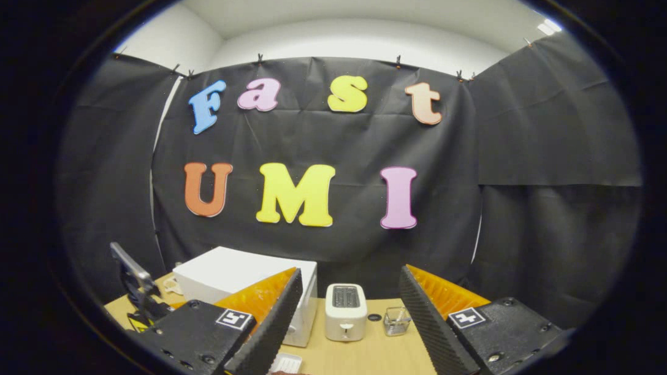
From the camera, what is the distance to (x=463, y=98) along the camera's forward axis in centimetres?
79.8

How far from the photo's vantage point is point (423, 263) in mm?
788

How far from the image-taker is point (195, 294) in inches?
15.12

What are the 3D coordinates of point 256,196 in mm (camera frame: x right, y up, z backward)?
(-363, -49, -872)

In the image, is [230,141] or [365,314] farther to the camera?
[230,141]

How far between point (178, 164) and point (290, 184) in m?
0.70

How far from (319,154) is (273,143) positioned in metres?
0.23

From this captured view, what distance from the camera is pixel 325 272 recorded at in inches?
32.51

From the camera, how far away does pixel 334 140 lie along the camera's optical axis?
873 mm

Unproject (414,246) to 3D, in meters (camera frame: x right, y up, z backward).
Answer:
(0.369, -0.302, -0.801)

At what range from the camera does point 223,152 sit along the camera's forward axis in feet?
2.78

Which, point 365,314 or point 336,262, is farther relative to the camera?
point 336,262

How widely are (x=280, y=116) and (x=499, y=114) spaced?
1060mm

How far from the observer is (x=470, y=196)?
0.78m

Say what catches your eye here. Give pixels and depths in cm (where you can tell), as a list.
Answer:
- small clear container (396,322)
- bench (366,367)
- tray (287,363)
- microwave (237,277): 45.8 cm
- toaster (346,311): 44.2 cm

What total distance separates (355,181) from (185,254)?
1069 millimetres

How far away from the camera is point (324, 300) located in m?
0.70

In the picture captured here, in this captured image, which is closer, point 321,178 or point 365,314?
point 365,314
